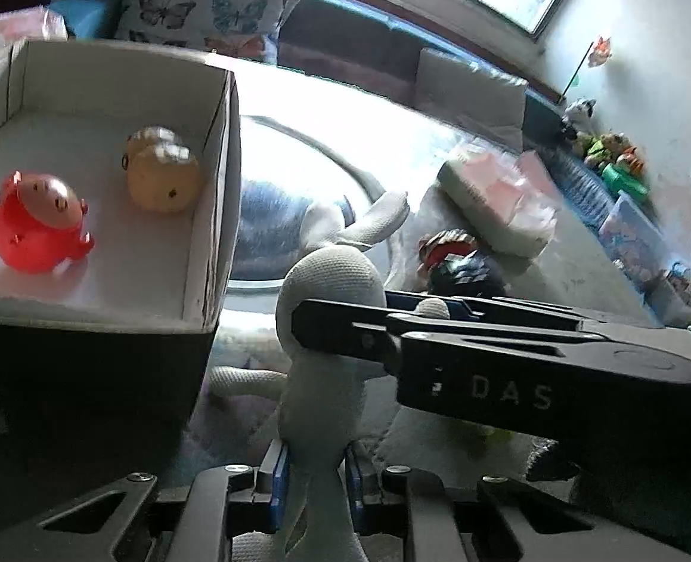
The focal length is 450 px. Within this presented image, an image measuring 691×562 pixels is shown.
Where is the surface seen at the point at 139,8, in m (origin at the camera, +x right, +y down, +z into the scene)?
(-0.697, -1.006, 1.240)

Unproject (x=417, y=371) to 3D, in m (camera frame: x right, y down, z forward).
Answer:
(0.019, 0.023, 0.111)

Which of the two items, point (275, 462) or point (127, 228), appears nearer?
point (275, 462)

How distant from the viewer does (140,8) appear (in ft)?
4.07

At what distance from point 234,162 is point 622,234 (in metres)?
2.00

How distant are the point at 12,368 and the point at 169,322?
69 millimetres

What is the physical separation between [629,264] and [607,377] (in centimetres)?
197.2

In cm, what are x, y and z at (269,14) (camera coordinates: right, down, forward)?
(-26.1, -100.6, 142.1)

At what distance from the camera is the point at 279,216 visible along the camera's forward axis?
12.86 inches

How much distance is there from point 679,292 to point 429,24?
5.980 ft

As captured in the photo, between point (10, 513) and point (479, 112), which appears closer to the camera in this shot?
point (10, 513)

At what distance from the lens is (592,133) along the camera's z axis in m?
2.23

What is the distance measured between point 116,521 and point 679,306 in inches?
80.52

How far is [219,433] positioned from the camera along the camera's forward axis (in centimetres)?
18.1

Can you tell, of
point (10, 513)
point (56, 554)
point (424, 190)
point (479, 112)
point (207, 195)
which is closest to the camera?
point (56, 554)

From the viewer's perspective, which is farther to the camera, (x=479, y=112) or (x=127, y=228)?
(x=479, y=112)

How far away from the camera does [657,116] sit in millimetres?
1830

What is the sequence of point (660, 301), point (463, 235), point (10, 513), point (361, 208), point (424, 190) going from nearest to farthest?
1. point (10, 513)
2. point (463, 235)
3. point (361, 208)
4. point (424, 190)
5. point (660, 301)

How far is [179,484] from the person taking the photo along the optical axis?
15.6cm

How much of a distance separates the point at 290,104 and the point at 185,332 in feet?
1.43

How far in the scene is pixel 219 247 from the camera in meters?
0.16

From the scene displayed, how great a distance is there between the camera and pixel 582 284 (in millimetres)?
492

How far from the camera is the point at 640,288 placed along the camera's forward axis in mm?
1618
